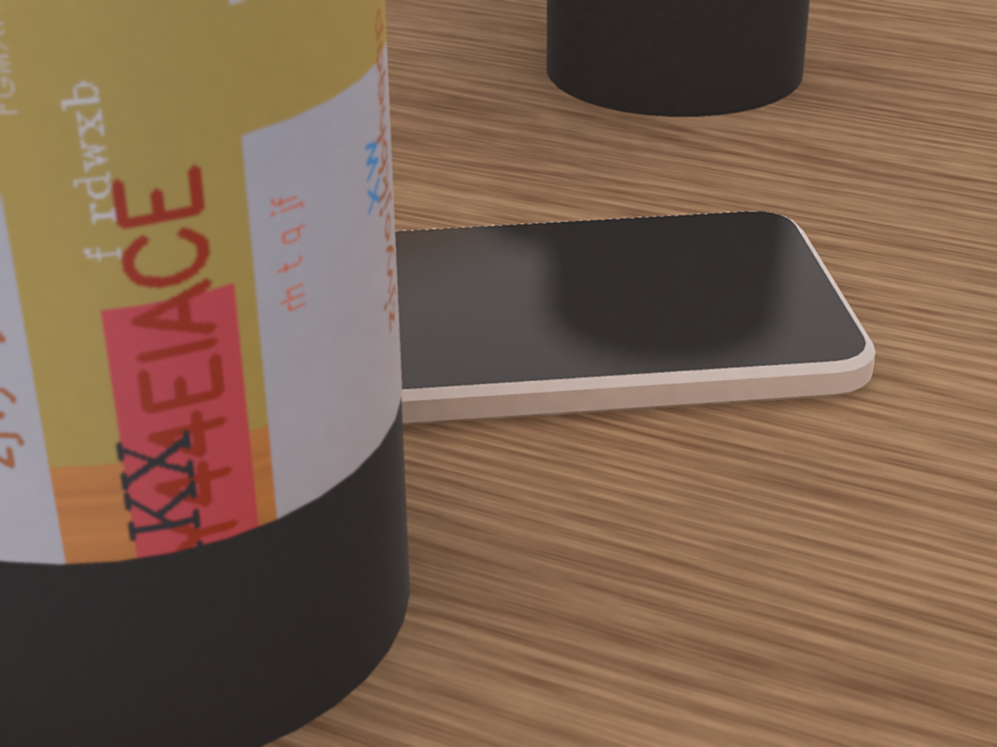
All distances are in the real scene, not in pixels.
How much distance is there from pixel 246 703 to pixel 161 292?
0.231 feet

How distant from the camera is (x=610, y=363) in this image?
1.100ft

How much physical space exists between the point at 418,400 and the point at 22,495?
0.379 ft

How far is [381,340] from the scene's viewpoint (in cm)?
24.7

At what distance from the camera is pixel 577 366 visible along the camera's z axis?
1.097 feet

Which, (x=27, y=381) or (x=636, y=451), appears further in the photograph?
(x=636, y=451)

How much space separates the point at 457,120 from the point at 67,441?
26.5 cm

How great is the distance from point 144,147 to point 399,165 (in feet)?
0.796

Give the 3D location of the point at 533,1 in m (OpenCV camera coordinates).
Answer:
(0.012, -0.124, 0.556)

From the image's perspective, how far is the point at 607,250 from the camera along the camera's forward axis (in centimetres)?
37.9

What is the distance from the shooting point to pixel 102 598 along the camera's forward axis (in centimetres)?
23.1

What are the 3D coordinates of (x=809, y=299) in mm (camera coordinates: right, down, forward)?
(67, -16, 358)

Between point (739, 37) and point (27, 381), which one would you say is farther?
point (739, 37)

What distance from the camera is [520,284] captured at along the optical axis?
365 millimetres

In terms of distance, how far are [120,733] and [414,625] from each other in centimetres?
5.5

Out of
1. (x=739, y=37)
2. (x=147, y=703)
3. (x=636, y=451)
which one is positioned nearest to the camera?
(x=147, y=703)

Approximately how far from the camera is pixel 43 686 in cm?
24.0

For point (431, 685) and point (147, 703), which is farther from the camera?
point (431, 685)

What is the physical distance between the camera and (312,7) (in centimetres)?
20.8

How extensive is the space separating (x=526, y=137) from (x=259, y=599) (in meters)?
0.240

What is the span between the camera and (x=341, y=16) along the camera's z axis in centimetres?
21.4

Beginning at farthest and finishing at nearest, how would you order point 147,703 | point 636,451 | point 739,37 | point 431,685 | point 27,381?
point 739,37 → point 636,451 → point 431,685 → point 147,703 → point 27,381

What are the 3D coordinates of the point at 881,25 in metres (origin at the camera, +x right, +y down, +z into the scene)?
(0.122, -0.111, 0.532)
